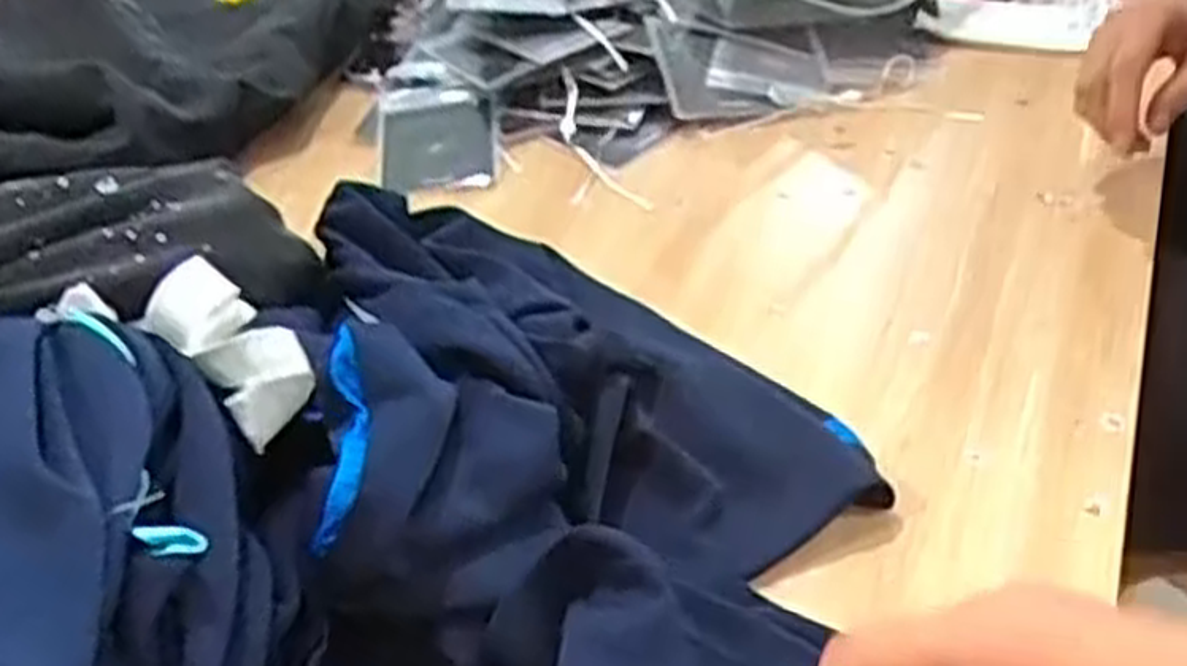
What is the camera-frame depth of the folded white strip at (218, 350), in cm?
51.1
